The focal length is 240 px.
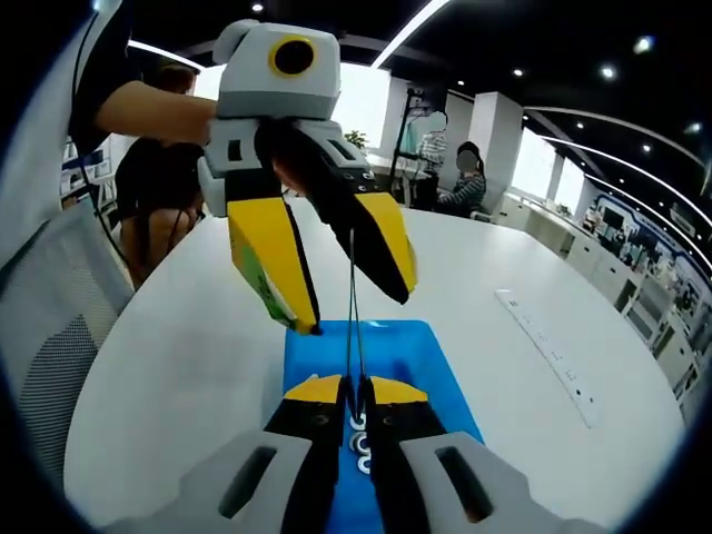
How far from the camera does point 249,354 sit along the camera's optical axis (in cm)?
19.9

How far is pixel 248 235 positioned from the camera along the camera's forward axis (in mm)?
69

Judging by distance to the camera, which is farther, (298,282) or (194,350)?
(194,350)

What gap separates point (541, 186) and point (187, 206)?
231.61 inches

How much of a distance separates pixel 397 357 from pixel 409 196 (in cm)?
222.2

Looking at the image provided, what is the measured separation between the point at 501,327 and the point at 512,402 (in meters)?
0.128

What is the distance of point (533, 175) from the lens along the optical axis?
3643 mm

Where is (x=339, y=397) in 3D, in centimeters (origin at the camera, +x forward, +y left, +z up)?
(8.7, 0.7, -5.2)

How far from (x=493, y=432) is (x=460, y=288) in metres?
0.244

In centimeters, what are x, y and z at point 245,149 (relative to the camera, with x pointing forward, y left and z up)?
(9.1, 5.3, 5.7)

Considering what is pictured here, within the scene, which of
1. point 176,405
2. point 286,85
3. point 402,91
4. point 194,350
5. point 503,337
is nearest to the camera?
point 286,85

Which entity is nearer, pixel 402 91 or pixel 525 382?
pixel 525 382

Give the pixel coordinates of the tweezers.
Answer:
(353,333)

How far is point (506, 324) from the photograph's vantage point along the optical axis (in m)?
0.295

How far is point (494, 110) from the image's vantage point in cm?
271.3

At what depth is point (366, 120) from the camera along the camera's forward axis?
3.545 meters

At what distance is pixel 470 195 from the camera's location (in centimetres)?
181.3

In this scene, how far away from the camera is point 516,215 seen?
98.15 inches
